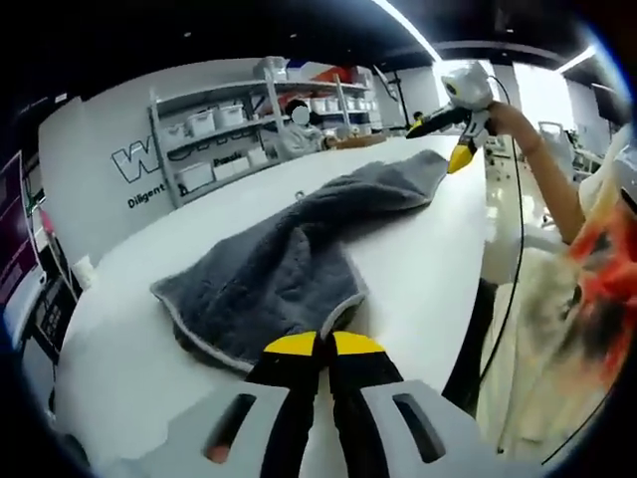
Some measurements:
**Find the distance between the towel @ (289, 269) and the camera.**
19.5cm

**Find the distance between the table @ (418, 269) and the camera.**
18.8cm

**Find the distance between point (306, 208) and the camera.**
23.2cm

